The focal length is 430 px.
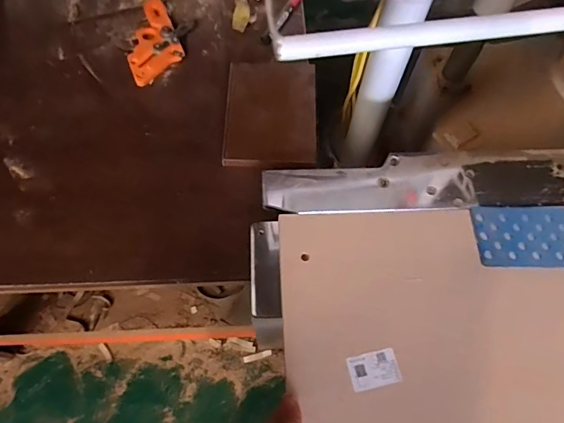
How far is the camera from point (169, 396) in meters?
1.31

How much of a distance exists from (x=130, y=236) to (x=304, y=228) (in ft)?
0.85

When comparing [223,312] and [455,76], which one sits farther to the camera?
[223,312]

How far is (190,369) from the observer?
1336mm

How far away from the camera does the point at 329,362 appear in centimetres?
51.9

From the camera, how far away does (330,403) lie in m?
0.50

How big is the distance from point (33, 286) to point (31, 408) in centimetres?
95.1

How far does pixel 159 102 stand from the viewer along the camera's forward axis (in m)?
0.71

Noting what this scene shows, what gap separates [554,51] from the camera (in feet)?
3.77

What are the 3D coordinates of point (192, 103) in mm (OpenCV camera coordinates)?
(-148, -178, 709)

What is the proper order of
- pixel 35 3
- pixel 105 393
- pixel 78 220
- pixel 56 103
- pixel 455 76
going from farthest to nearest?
1. pixel 105 393
2. pixel 455 76
3. pixel 35 3
4. pixel 56 103
5. pixel 78 220

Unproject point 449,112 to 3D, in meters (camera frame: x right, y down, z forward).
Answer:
(0.422, -0.249, 1.097)

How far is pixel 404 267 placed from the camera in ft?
1.81

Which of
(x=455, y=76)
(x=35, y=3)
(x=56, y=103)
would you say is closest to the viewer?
(x=56, y=103)

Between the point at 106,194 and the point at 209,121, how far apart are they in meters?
0.20

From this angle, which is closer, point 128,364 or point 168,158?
point 168,158

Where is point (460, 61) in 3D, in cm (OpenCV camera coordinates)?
(43.3, -36.4, 105.8)

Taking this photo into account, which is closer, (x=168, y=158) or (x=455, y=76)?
(x=168, y=158)

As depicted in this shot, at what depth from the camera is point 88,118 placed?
696mm

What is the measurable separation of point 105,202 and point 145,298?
2.783ft

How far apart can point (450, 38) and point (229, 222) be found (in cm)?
35.8

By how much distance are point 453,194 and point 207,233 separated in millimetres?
566

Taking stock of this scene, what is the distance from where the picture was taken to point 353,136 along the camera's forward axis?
0.83 metres
